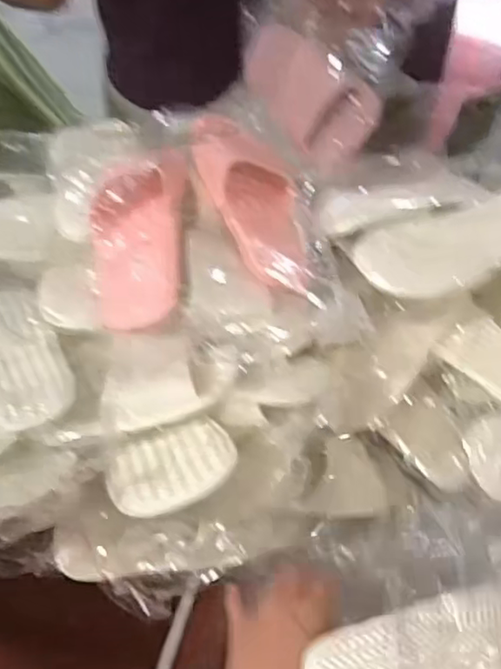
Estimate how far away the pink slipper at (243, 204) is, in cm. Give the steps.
Opposite edges: (208, 115), (305, 293)
Actual span across the view: about 21.1 cm
Span in the image = sqrt((305 - 208)^2 + (293 - 115)^2) = 203 px
Focal length: about 630 px
Depth = focal length * actual span / span in the image = 630 * 21.1 / 203 = 65.5 cm
